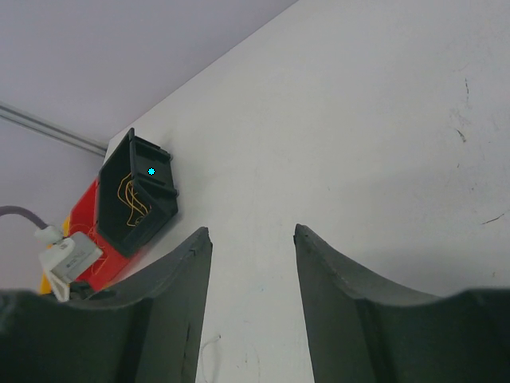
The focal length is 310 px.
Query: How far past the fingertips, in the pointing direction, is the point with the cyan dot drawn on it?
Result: 25.3 centimeters.
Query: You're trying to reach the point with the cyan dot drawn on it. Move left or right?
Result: Left.
